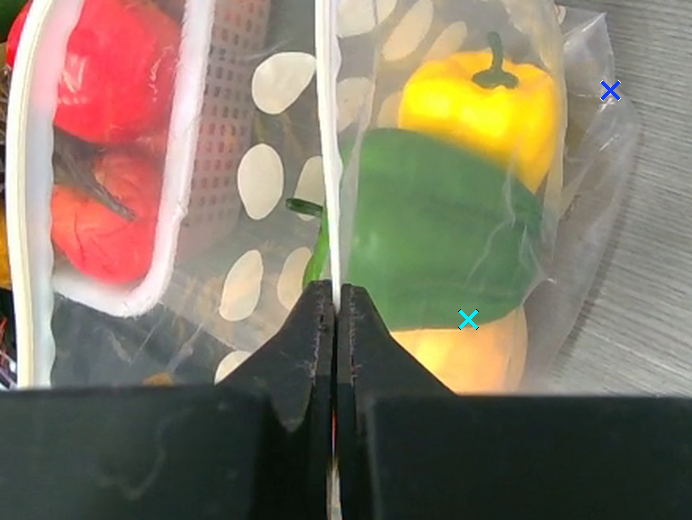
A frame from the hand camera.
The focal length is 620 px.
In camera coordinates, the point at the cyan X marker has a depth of 9.9 in.
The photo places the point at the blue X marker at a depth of 11.7 in.
